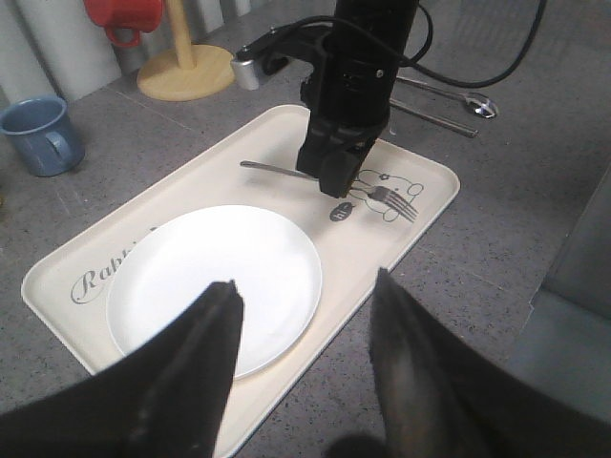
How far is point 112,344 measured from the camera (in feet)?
1.268

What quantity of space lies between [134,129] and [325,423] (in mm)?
446

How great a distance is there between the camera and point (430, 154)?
54.5 centimetres

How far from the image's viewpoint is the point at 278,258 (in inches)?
17.20

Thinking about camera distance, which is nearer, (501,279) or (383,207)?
(501,279)

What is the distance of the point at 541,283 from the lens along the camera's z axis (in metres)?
0.413

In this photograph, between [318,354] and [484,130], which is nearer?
[318,354]

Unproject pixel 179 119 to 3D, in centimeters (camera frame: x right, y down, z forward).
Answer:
(-16.8, -11.7, 62.5)

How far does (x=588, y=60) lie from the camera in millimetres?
674

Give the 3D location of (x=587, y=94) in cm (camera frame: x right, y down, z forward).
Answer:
(36.4, -14.6, 61.2)

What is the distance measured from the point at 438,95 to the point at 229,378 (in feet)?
1.931

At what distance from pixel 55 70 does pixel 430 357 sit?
0.709m

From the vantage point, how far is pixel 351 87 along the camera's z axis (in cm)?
34.6

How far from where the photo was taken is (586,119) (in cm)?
57.4

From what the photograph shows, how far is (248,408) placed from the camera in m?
0.345

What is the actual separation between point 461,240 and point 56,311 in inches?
14.70

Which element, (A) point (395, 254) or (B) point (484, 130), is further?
(B) point (484, 130)
